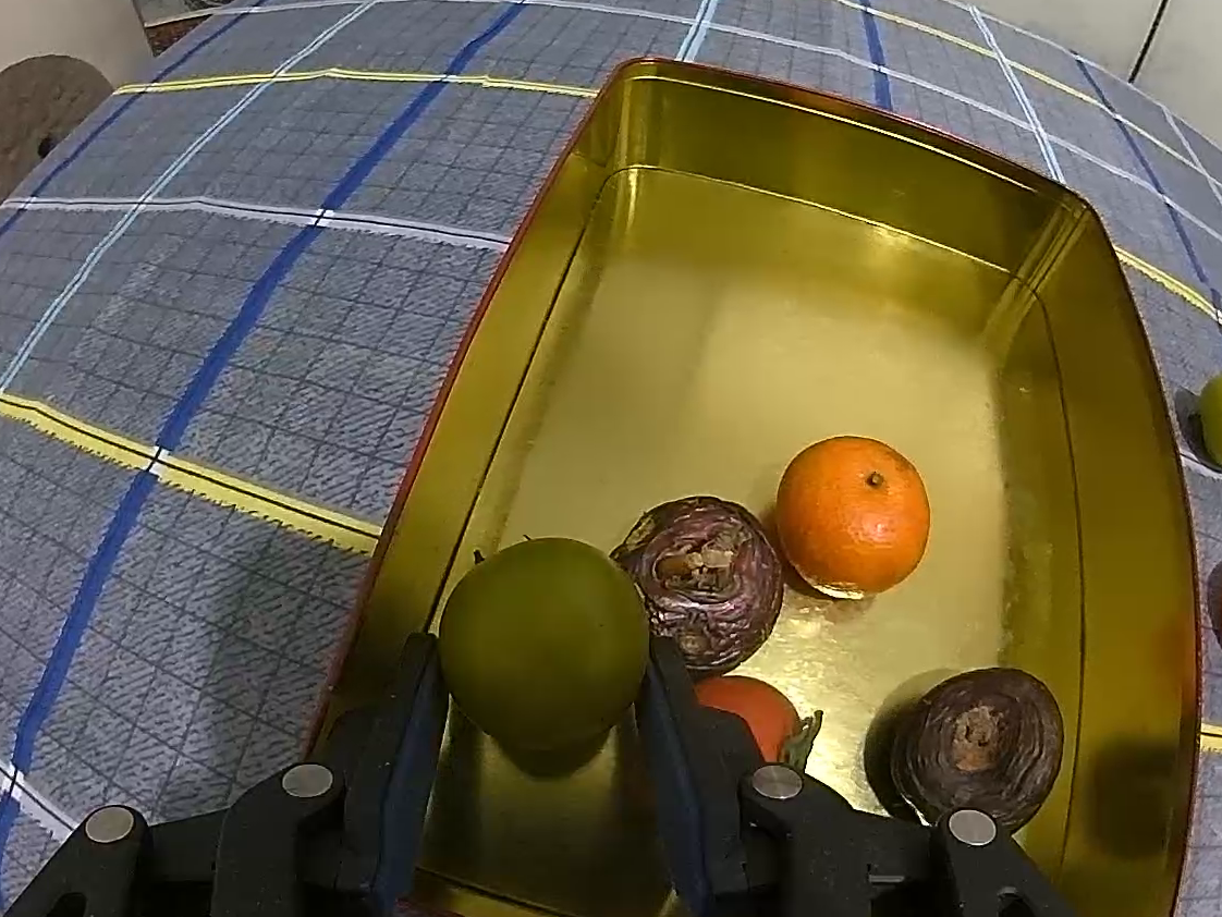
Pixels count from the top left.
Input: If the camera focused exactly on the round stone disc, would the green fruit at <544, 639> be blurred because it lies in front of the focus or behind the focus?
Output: In front of the focus.
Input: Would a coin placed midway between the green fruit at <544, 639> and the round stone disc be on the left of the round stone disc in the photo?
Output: No.
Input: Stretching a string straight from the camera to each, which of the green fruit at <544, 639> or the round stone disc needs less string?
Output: The green fruit.
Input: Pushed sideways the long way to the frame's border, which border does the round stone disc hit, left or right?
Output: Right.
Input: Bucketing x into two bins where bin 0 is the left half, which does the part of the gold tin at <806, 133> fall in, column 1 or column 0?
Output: Column 1.
